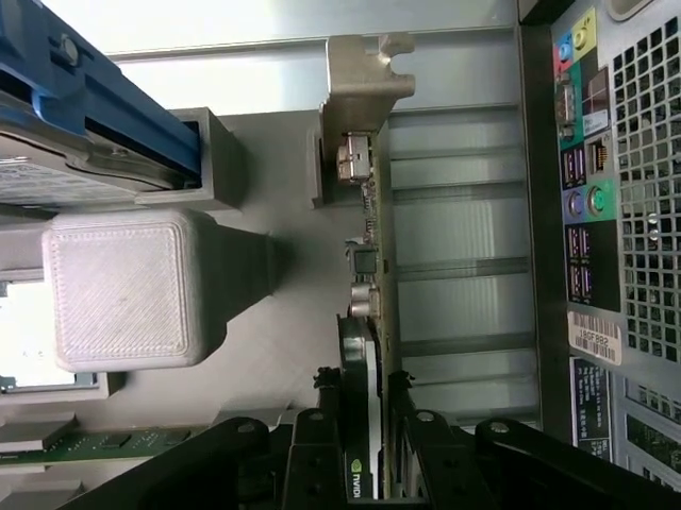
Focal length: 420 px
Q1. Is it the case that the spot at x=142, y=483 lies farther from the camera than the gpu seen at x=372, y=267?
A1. No.

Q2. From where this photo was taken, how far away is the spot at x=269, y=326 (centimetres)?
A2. Approx. 21.5cm.

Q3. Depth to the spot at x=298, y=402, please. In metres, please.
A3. Approx. 0.216m.

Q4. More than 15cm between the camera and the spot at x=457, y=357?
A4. Yes.

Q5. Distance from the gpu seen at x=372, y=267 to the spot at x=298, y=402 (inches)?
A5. Approx. 4.1in.

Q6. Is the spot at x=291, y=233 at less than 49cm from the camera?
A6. Yes.

